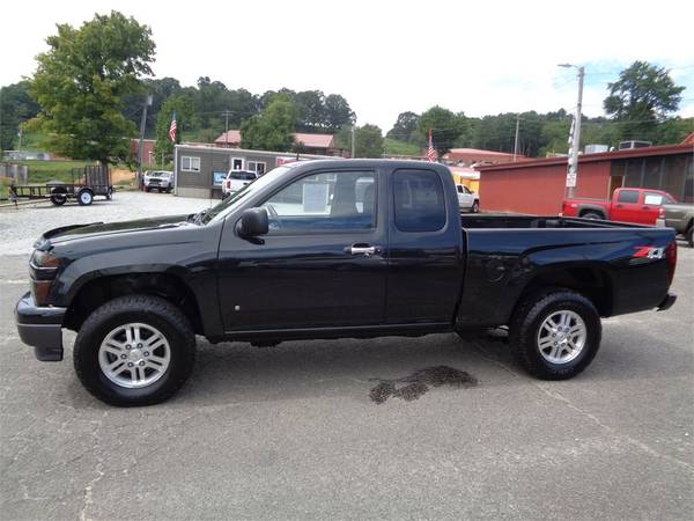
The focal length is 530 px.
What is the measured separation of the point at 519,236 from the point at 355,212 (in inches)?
56.0

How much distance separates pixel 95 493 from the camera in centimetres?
285

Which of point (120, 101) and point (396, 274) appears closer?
point (396, 274)

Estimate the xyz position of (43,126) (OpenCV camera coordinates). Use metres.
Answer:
(-19.94, -8.77, 34.78)

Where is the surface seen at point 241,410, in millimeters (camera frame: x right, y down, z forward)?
(-775, 1097, 3879)

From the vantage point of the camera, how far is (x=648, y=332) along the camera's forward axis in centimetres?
625

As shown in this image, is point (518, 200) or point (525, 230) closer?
point (525, 230)

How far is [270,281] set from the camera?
399 centimetres

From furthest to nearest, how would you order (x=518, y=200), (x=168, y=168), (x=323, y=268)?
(x=168, y=168) > (x=518, y=200) > (x=323, y=268)

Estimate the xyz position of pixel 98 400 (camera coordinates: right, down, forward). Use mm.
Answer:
(-1823, 1024, 3893)

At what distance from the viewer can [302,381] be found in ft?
14.6

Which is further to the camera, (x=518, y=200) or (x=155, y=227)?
(x=518, y=200)

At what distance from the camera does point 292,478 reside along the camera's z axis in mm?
3027

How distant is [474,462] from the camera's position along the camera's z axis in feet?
10.6

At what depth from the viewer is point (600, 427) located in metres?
3.76

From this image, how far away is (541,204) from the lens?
103 ft

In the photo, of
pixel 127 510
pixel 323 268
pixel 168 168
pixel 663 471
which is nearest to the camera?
pixel 127 510

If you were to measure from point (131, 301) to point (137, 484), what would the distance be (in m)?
1.35

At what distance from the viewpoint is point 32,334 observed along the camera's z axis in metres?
3.69

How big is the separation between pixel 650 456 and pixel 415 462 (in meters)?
1.52

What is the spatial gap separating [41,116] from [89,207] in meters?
17.4

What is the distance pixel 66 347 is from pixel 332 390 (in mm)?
2748

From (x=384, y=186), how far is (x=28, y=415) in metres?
3.09
